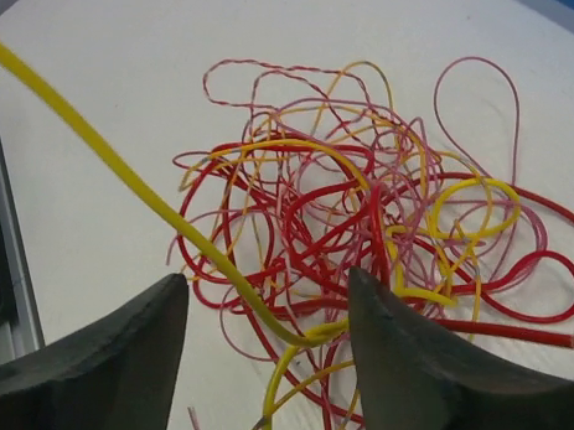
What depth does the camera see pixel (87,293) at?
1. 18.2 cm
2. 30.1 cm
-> 2
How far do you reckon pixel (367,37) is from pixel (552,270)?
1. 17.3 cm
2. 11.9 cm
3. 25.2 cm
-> 1
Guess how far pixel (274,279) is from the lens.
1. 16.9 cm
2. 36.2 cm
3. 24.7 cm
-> 3
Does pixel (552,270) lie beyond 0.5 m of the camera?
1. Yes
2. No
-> 2
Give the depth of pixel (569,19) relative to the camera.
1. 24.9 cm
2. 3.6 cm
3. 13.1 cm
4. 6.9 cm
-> 1
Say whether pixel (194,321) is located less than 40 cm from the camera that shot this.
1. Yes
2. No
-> 1
